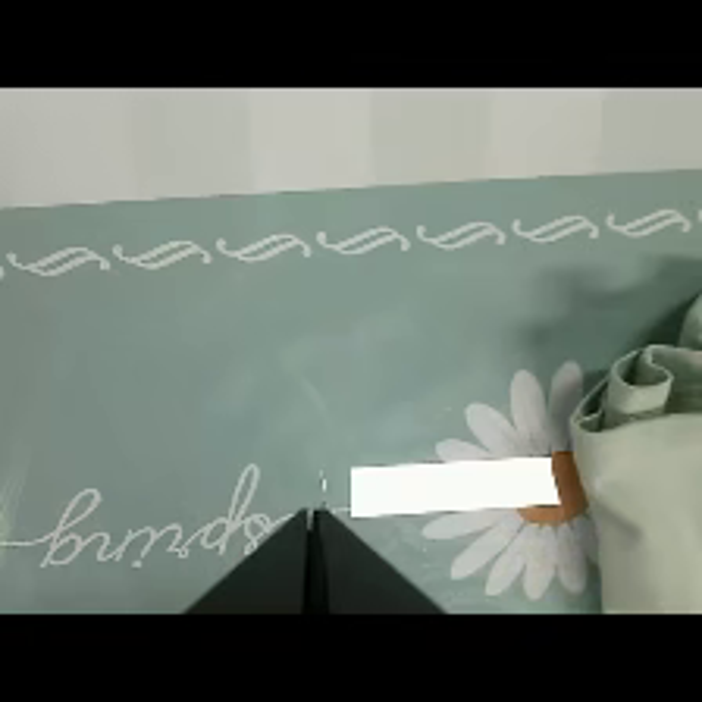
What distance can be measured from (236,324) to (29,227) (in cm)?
8.3

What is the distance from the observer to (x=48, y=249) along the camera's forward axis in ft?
0.859

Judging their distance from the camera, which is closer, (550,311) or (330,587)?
(330,587)

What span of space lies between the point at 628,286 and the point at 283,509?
17.5 cm

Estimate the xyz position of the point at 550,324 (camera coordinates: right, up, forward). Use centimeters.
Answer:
(10.3, 2.8, 30.1)

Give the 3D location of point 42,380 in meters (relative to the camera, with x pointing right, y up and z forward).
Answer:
(-0.104, 0.004, 0.284)

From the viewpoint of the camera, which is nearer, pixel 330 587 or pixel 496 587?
pixel 330 587

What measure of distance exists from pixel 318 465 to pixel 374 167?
0.422ft

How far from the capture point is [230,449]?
309 millimetres

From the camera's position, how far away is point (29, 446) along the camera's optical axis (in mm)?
296

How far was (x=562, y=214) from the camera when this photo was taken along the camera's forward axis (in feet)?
0.920

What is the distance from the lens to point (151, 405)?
0.295m

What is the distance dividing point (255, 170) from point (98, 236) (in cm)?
6.2

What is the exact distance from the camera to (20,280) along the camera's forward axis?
0.872ft

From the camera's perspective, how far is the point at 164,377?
29.0cm

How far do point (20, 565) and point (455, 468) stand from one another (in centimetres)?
20.1

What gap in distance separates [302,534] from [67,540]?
18.1 cm

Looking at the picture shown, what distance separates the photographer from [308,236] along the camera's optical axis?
0.271m

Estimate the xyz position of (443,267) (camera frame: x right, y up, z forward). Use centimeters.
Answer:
(5.5, 4.8, 28.4)

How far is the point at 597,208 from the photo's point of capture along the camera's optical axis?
28.1 cm

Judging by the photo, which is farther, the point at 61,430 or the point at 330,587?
the point at 61,430
